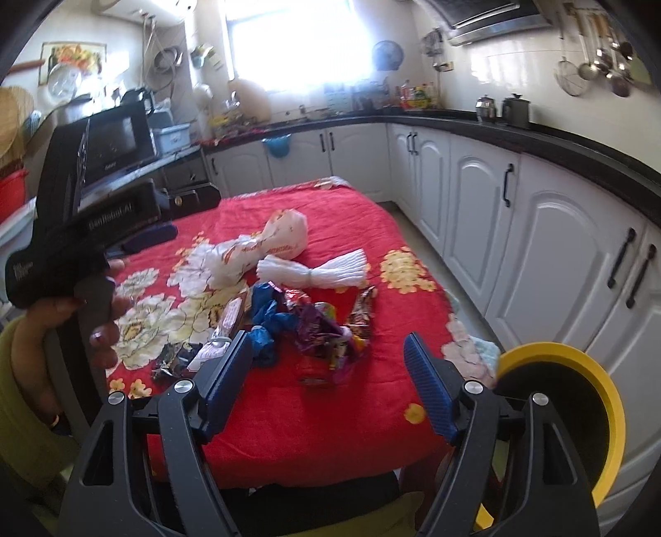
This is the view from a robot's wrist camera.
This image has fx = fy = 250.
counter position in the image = column 331, row 409
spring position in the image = not in view
